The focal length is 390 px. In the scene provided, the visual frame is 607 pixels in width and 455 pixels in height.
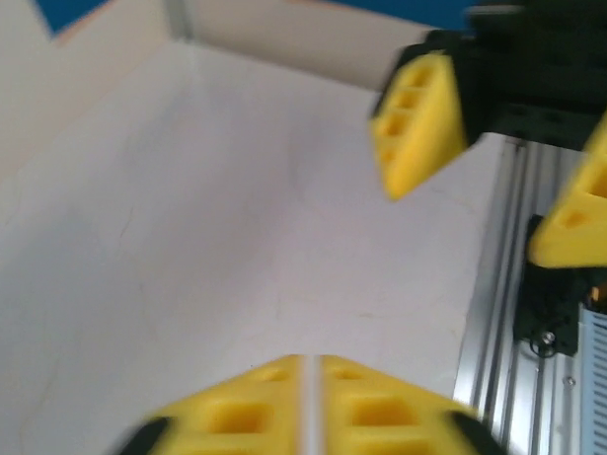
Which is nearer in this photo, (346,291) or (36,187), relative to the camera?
(346,291)

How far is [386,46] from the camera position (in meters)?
0.69

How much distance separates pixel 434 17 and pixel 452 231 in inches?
13.75

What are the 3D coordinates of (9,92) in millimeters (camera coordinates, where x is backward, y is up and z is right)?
(-563, 197, -429)

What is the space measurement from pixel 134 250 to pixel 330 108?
0.41 m

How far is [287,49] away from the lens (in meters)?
0.78

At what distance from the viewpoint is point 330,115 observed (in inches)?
27.16

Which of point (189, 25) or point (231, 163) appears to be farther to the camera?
point (189, 25)

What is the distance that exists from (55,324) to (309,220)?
34.6cm

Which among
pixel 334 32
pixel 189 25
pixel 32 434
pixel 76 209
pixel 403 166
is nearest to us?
pixel 403 166

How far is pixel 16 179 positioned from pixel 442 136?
654 mm

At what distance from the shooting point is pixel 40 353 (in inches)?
17.48

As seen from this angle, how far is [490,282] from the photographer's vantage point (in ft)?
1.67

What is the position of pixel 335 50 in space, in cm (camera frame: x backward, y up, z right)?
(-73.6, 33.5, 6.0)

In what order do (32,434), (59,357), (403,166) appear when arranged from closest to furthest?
(403,166)
(32,434)
(59,357)

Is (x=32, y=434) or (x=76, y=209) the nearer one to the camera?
(x=32, y=434)

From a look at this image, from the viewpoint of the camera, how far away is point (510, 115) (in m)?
0.19

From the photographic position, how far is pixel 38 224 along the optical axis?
54.6 centimetres

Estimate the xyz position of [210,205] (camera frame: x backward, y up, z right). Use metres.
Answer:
(-0.571, 0.032, -0.136)

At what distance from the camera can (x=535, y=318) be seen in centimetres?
47.0

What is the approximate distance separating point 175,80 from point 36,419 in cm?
59.1

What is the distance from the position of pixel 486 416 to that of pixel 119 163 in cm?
61.3

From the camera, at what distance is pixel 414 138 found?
0.17 m
